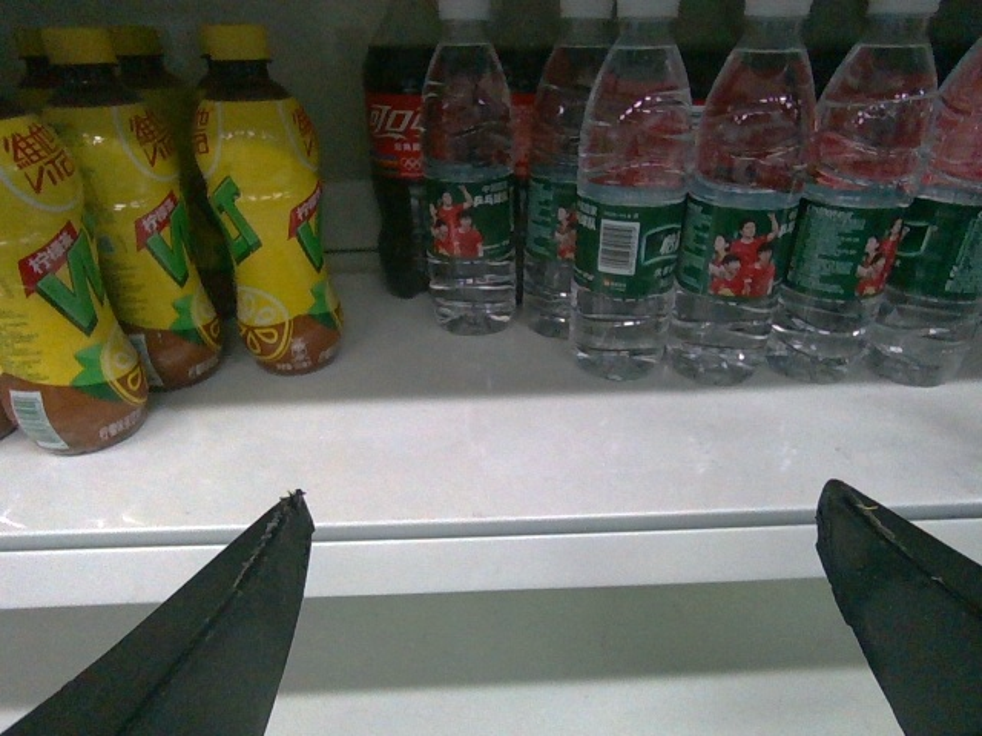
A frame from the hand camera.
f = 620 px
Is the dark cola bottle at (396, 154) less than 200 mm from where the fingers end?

no

